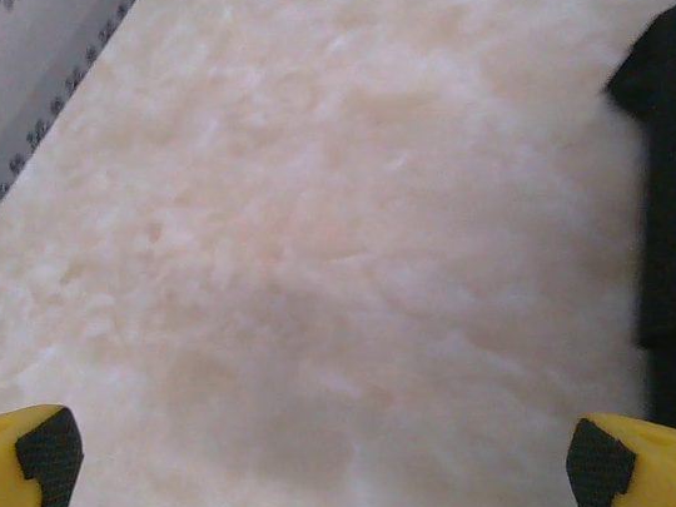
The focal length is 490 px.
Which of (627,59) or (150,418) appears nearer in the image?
(150,418)

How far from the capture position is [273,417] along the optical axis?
7.94 inches

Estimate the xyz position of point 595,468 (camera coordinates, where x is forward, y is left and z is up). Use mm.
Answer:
(88, -45, -38)

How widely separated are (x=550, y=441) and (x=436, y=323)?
0.06 meters

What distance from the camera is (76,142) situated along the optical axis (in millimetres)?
301

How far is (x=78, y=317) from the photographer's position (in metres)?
0.24

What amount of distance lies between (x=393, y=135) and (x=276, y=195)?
72 millimetres

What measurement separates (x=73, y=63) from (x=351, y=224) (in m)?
0.28

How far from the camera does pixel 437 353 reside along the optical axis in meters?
0.21

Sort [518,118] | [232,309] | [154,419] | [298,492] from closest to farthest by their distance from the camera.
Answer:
[298,492], [154,419], [232,309], [518,118]

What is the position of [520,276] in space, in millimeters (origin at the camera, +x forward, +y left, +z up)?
(220, -80, -10)

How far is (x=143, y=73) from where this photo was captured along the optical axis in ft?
1.07

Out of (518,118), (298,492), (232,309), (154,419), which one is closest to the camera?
(298,492)

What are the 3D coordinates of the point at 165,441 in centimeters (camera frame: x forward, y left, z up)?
(20.1, 7.2, -7.8)

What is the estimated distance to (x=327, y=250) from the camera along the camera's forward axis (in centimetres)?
23.9

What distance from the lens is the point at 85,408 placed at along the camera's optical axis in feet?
0.70

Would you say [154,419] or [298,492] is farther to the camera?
[154,419]

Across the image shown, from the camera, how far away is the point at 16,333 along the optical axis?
0.24 meters

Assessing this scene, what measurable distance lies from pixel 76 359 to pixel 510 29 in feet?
1.00

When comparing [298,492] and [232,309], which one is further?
[232,309]

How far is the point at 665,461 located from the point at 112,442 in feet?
0.66

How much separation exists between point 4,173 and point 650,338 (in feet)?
1.27

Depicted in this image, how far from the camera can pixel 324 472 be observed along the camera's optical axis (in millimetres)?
189
